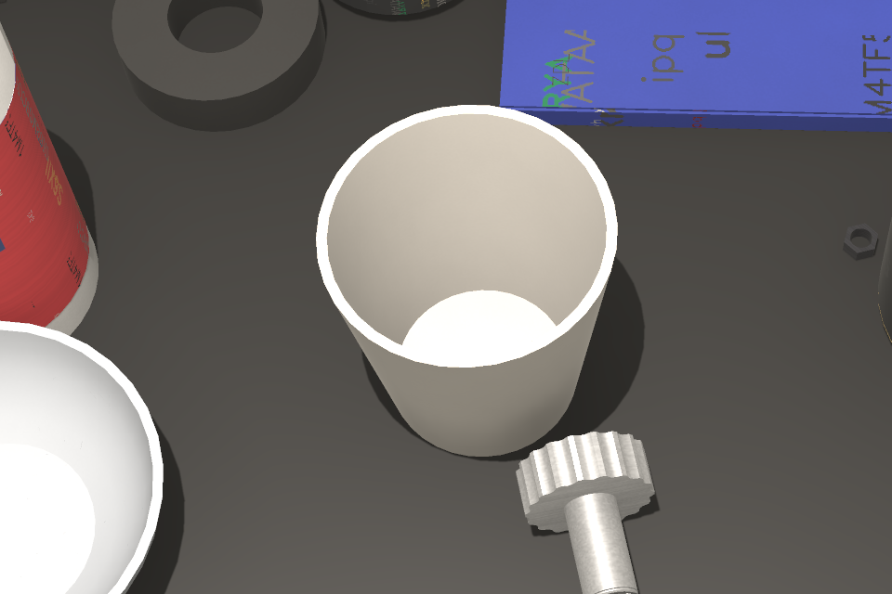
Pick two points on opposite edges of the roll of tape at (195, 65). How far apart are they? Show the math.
Actual size ≈ 6.5 cm
Endpoints: (123, 65), (320, 65)
Apparent size = 320 - 123 = 197 px
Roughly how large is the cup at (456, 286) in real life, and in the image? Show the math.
Actual size ≈ 8.1 cm
Endpoints: (359, 345), (610, 194)
Apparent size = √((610 - 359)² + (345 - 194)²) = 293 px
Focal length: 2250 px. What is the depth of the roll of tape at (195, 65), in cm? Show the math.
Distance from the camera = focal length · actual size / apparent size = 2250 · 6.5 / 197 = 74.2 cm
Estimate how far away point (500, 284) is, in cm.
70.2
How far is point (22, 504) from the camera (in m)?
0.683
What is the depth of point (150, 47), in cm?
74.0
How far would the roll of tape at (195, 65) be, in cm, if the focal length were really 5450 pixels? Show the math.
Distance from the camera = focal length · actual size / apparent size = 5450 · 6.5 / 197 = 179.8 cm
